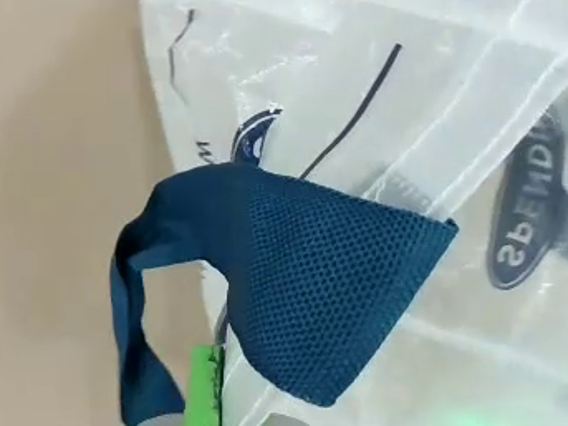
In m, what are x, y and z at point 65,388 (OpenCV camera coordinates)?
(-0.145, 0.118, 0.370)

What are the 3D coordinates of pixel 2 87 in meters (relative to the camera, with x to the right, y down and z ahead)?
(-0.161, -0.074, 0.312)

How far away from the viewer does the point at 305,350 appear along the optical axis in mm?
146

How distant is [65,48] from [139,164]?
0.280 feet

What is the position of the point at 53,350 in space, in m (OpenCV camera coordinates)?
(-0.149, 0.090, 0.361)

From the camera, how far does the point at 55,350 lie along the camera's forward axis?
0.36 meters

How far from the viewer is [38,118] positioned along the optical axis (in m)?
0.33

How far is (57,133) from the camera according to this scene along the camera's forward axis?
33.4 cm

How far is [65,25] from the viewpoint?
322 millimetres

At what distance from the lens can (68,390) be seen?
371 mm

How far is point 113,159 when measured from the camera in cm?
35.3

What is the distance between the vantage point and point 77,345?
1.206 ft

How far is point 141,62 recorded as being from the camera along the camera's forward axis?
349mm
